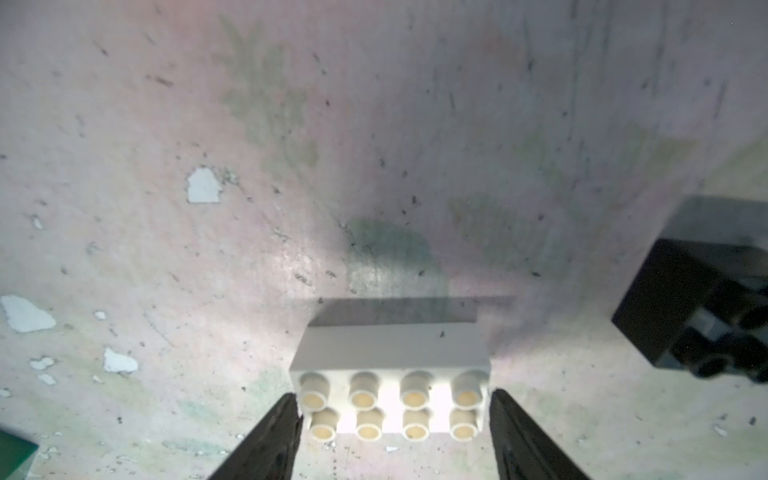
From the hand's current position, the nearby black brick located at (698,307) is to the right.
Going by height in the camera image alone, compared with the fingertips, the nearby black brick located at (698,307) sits higher.
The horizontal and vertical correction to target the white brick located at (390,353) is 0.0 centimeters right and 1.9 centimeters up.
